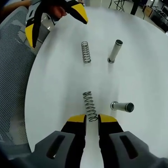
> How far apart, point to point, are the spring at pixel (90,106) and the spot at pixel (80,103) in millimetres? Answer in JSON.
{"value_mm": 17}
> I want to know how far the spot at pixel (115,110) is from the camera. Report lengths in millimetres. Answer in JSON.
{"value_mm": 118}
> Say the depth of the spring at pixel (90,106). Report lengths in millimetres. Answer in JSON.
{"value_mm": 124}
